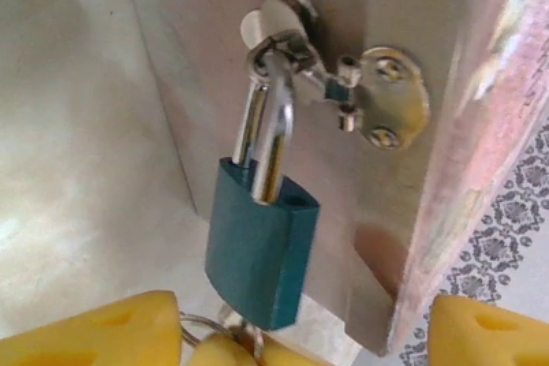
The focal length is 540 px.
Q1. what's the side-to-side gap from the fingers to the tiny padlock
A1. 7 mm left

Q2. Find the gripper-frame vertical offset from the pointing axis to the tiny padlock.
A2. 18 mm up

